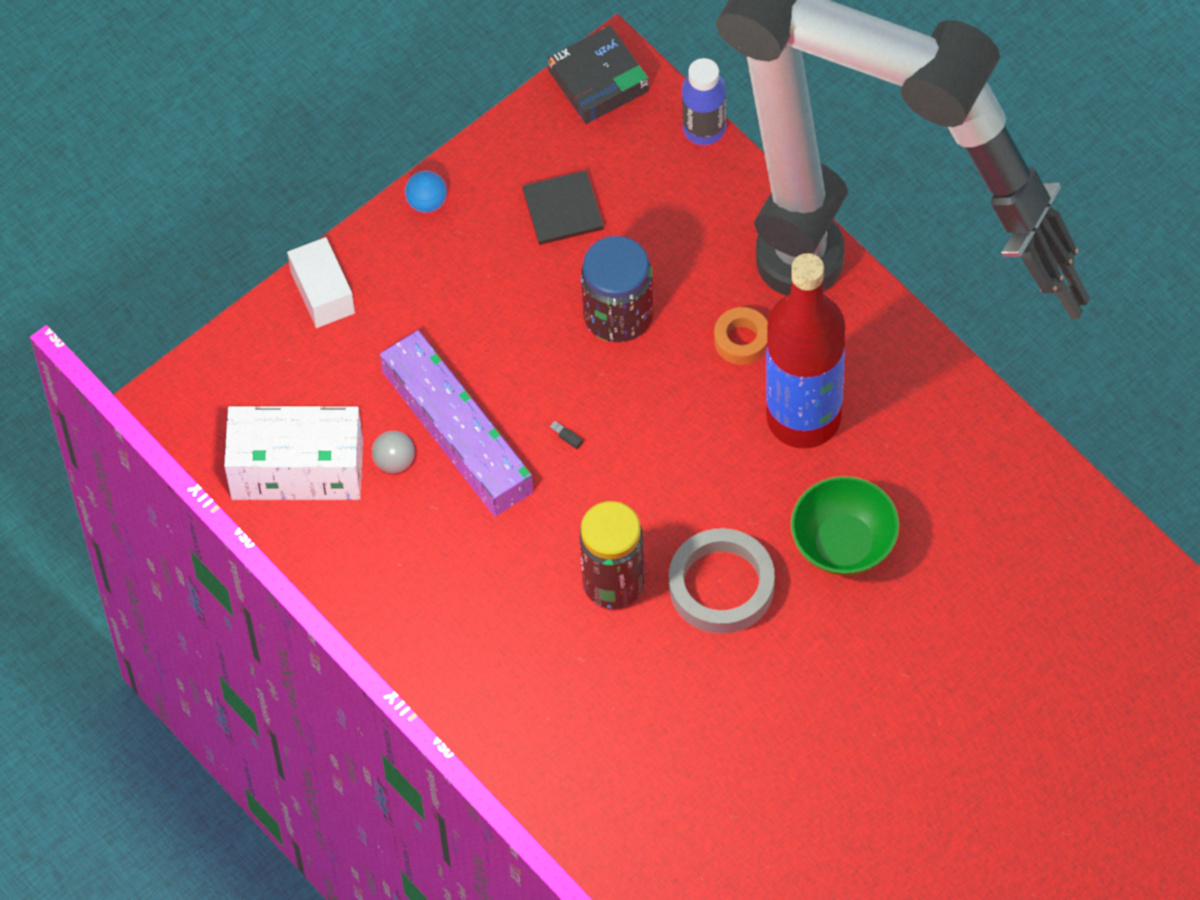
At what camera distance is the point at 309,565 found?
188.43 inches

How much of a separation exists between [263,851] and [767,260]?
929mm

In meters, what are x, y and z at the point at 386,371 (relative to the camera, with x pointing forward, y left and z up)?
(4.866, 0.215, 0.079)

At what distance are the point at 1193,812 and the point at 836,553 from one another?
1.437ft

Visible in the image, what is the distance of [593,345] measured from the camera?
16.051 ft

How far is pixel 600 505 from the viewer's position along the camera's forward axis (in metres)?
4.668

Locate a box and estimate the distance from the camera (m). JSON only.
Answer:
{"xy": [456, 423], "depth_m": 4.809}

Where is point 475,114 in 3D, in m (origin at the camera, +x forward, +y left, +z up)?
(5.733, 0.148, 0.399)

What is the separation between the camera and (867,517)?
4.786 meters

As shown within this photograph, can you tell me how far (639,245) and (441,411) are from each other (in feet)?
0.847

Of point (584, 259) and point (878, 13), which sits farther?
point (878, 13)

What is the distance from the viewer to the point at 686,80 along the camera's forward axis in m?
4.935

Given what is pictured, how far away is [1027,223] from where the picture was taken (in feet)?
15.190

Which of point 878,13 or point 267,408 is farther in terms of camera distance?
point 878,13

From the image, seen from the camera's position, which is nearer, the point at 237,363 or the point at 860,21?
the point at 860,21

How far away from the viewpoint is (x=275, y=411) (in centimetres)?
478.3

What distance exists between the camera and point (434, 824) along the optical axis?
15.199 ft

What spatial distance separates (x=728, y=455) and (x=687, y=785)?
36.1cm
